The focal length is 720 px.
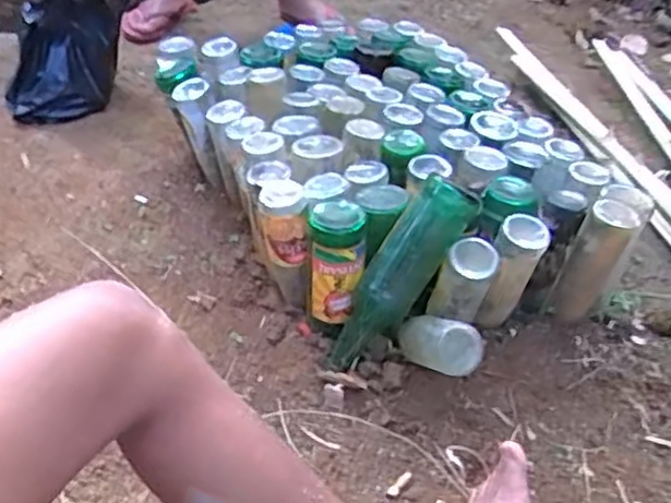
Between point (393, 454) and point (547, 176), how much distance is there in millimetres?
439

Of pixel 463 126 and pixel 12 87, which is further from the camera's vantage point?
pixel 12 87

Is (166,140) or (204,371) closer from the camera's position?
(204,371)

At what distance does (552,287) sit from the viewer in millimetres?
958

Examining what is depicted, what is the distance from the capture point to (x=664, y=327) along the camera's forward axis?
3.389ft

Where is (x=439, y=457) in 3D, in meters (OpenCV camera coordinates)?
(0.119, 0.236, 0.824)

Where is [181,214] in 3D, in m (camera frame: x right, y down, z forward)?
(-0.256, -0.062, 1.202)

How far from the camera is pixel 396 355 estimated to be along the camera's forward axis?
90.7 cm

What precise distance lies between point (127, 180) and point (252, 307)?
41.9 centimetres

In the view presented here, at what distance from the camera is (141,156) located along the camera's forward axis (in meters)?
1.335

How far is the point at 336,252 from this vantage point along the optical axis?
865mm

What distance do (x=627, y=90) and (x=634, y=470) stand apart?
39.35 inches

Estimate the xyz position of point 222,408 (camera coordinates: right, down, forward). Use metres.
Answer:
(-0.093, 0.128, 0.587)

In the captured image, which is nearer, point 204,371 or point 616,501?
point 204,371

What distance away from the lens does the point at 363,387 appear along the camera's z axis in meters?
0.876

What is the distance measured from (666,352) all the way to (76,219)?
0.937 meters

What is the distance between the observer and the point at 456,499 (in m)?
0.792

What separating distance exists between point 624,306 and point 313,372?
0.476m

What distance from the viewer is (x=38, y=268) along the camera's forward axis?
1.095 meters

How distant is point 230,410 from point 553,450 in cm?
44.7

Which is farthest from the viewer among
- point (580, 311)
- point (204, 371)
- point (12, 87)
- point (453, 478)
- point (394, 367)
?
point (12, 87)

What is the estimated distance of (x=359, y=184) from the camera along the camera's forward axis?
92.9 cm

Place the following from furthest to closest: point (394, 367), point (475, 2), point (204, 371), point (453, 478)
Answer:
point (475, 2) > point (394, 367) > point (453, 478) > point (204, 371)
